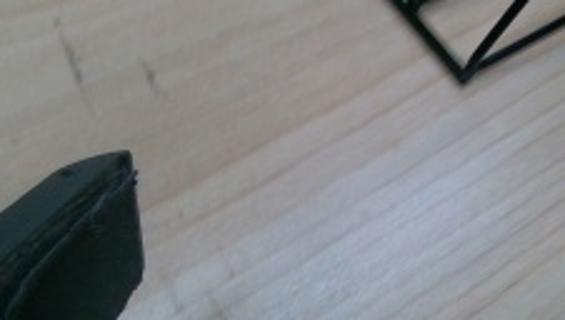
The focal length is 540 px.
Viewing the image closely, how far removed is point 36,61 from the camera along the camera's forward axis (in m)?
0.184

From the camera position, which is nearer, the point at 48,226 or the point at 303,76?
the point at 48,226

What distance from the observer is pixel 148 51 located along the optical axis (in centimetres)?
18.4

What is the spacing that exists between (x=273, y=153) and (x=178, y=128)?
1.22 inches

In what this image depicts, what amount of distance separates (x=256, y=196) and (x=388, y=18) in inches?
3.10

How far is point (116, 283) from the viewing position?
0.284 feet

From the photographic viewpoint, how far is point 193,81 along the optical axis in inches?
7.05

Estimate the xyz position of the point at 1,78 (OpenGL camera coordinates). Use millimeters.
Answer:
(-91, 27, -182)

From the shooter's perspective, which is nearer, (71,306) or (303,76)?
(71,306)

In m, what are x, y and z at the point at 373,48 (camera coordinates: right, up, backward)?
(0.031, 0.038, -0.181)

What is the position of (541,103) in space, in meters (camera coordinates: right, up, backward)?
(0.084, 0.018, -0.169)

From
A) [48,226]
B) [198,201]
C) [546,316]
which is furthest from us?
[198,201]

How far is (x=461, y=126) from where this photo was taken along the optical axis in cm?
16.7

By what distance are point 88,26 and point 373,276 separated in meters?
0.127

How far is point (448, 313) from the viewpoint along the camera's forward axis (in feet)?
0.474

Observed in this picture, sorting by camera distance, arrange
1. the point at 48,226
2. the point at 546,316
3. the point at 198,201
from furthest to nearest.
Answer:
the point at 198,201
the point at 546,316
the point at 48,226

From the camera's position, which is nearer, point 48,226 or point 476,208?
point 48,226

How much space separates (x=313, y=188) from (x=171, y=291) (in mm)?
49

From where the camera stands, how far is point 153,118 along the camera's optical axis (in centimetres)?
17.4

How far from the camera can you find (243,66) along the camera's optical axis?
7.10 inches

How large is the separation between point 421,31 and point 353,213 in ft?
0.229

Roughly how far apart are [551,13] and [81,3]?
0.545 feet

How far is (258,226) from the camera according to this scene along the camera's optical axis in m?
0.158
